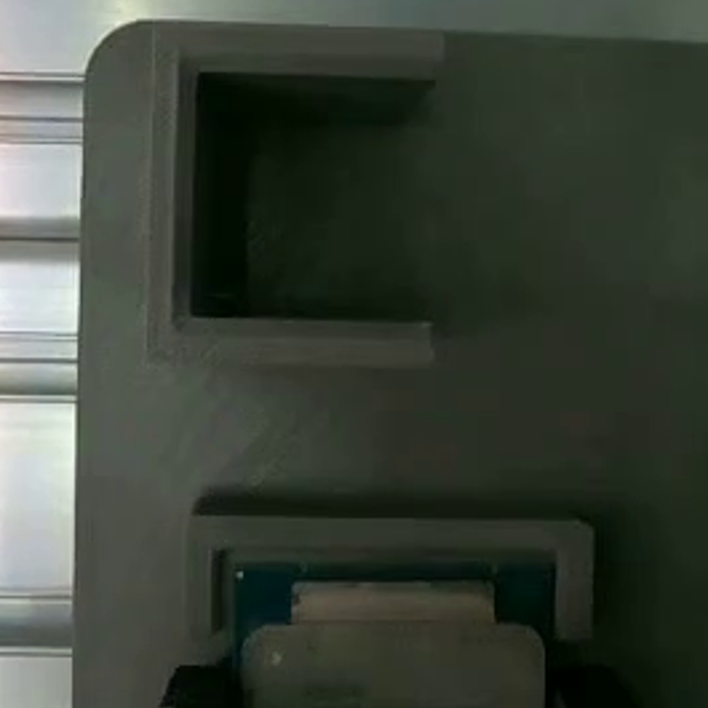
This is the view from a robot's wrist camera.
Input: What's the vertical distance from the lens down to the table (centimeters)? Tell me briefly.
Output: The camera is at 16.4 cm.
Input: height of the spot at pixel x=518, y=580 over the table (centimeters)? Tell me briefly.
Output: Its height is 1.7 cm.
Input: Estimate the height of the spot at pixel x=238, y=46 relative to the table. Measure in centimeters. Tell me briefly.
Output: Its height is 4.3 cm.
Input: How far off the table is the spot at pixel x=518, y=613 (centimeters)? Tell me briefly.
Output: It's 1.8 cm up.
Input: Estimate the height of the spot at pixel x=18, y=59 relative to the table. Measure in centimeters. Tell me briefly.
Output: Its height is 0.0 cm.
